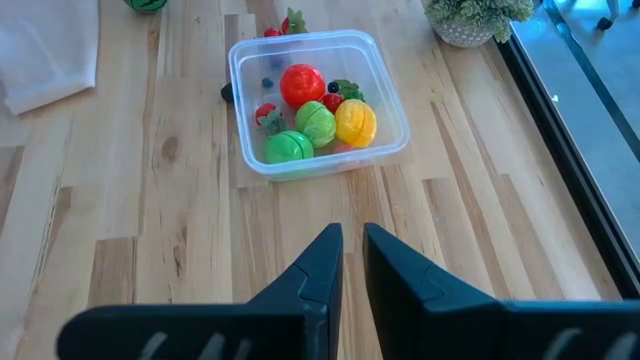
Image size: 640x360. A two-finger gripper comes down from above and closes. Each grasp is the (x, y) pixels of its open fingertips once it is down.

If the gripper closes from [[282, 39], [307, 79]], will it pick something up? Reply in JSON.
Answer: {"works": true}

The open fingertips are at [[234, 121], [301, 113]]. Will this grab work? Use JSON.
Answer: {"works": true}

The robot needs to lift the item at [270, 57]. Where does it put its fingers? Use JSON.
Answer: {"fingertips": [[235, 122], [301, 113]]}

